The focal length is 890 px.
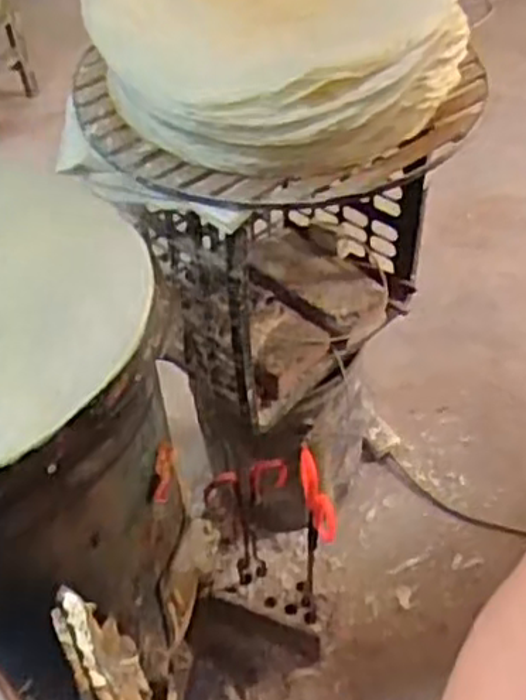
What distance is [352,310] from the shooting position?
4.446ft

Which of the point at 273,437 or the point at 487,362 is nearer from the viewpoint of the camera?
the point at 273,437

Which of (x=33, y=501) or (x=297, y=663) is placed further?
(x=297, y=663)

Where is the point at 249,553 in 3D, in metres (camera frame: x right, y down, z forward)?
(-0.022, 0.341, 1.499)

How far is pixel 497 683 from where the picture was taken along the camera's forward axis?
37.0 cm

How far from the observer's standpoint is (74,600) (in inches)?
26.48

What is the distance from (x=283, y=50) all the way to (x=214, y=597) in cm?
91.0

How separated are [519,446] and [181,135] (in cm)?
107.1

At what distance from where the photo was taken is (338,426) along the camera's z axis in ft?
4.715

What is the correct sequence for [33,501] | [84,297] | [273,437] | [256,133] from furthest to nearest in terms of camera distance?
[273,437] > [256,133] > [84,297] > [33,501]

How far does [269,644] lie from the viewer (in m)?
1.454

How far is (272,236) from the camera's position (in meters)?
1.486

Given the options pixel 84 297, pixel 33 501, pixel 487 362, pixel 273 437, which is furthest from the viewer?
pixel 487 362

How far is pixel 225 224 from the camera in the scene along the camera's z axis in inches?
36.64

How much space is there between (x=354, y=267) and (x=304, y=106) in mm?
589

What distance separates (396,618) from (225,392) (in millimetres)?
538

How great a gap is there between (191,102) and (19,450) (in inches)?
16.28

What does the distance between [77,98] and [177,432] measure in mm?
892

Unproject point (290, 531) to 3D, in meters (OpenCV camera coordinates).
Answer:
(0.051, 0.328, 1.622)

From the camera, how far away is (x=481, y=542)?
5.207 ft

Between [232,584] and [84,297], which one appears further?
[232,584]

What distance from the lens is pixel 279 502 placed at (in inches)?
60.54

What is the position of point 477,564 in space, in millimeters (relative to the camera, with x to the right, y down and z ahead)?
(380, 381, 1570)
